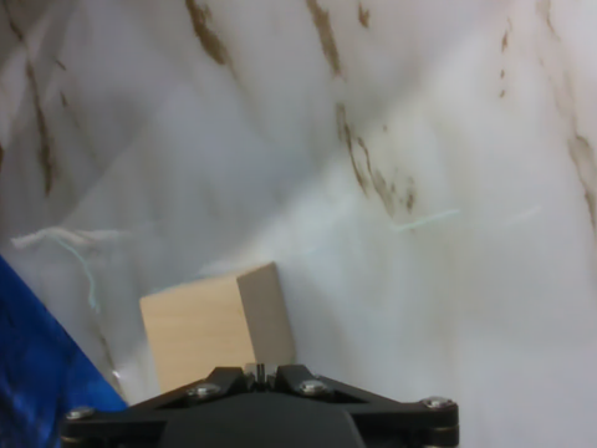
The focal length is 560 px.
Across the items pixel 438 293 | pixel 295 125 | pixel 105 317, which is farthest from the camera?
pixel 105 317

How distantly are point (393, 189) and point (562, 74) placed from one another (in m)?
0.101

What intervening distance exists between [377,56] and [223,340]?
17.7cm

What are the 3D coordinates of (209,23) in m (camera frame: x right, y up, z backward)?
(-0.055, 0.125, -0.347)

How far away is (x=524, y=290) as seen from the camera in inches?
11.83

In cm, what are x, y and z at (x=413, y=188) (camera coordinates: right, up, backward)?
(6.3, 2.0, -31.5)

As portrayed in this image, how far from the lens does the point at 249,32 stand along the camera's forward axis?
1.114 ft

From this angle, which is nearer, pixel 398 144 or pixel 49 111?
pixel 398 144

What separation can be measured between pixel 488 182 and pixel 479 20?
0.085 metres

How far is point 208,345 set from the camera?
29.2cm

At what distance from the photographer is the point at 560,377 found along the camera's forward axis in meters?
0.298

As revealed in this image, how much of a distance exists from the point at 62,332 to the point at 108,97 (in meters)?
0.168

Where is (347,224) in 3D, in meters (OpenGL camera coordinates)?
(0.028, 0.000, -0.327)

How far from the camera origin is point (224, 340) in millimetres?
289

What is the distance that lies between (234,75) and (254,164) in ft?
0.186

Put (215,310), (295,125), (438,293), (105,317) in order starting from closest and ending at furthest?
(215,310) → (438,293) → (295,125) → (105,317)

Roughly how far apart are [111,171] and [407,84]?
201mm

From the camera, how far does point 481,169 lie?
0.996 ft

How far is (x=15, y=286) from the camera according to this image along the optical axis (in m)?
0.394

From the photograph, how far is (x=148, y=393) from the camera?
0.374m

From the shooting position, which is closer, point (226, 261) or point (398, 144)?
point (398, 144)

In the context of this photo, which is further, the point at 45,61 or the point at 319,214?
the point at 45,61

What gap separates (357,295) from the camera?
32.7 cm
